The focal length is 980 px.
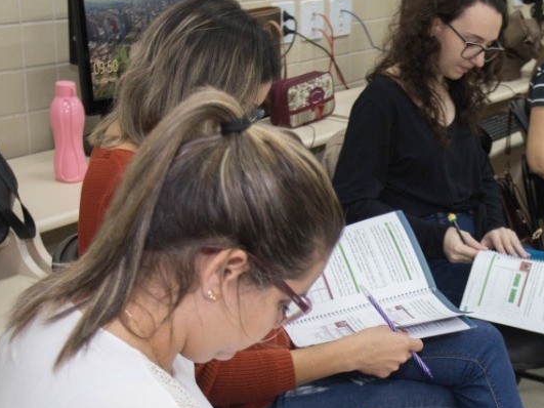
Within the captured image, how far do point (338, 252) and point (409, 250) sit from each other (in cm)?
14

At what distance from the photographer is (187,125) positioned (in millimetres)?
1008

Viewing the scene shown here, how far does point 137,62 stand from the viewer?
1.74 m

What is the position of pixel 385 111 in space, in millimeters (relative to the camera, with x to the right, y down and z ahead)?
(244, -200, 2110)

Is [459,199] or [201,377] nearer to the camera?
[201,377]

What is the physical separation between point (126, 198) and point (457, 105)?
1.44 meters

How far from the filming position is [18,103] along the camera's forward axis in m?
2.42

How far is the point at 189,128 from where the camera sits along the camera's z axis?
1.00 metres

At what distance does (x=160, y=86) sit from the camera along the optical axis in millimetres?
1706

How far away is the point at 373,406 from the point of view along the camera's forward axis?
1644mm

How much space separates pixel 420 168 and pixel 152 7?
30.7 inches

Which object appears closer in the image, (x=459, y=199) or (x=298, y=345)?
(x=298, y=345)

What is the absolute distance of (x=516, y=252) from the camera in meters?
2.13

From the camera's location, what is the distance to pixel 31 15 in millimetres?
2387

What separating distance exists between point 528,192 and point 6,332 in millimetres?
1820

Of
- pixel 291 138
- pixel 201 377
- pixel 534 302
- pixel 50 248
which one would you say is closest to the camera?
pixel 291 138

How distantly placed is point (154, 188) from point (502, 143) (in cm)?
257

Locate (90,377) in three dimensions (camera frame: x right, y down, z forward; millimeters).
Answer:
(-161, 156, 913)

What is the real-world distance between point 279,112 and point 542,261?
93 cm

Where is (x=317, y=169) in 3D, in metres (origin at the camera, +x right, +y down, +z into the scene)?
(0.05, -0.03, 0.99)

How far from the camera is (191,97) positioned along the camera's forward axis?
107 centimetres

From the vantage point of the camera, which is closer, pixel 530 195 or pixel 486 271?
pixel 486 271

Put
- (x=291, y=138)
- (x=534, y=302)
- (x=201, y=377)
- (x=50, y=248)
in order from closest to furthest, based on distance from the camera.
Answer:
(x=291, y=138) < (x=201, y=377) < (x=534, y=302) < (x=50, y=248)
